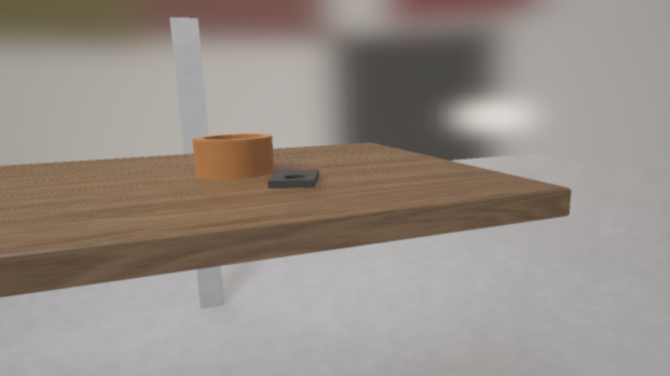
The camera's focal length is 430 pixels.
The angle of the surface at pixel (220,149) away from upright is 0°.
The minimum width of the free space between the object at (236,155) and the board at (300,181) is 1.1 inches.
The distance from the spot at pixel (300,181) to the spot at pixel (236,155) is 4.2 inches.
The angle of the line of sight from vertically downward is 78°.
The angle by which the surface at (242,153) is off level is 90°.
